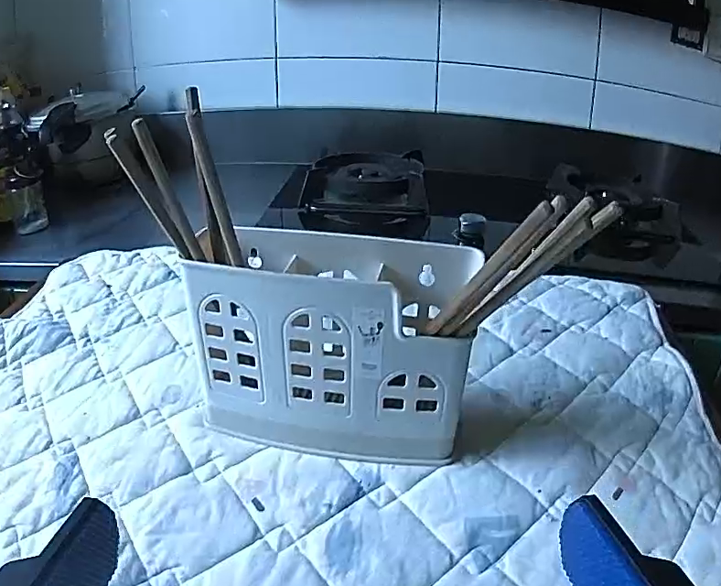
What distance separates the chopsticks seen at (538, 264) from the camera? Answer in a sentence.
From the lens, the chopsticks seen at (538, 264) is about 27.0 cm away.
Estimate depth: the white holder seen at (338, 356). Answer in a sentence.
From the lens, the white holder seen at (338, 356) is about 35.3 cm away.
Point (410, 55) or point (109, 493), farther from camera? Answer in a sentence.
Checking point (410, 55) against point (109, 493), the farther from the camera turns out to be point (410, 55).
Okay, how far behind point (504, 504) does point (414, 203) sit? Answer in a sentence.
Relative to the camera, point (414, 203) is deeper than point (504, 504) by 52.7 cm.
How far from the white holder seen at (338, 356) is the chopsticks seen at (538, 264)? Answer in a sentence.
The actual distance between the chopsticks seen at (538, 264) and the white holder seen at (338, 356) is close to 14.3 cm.
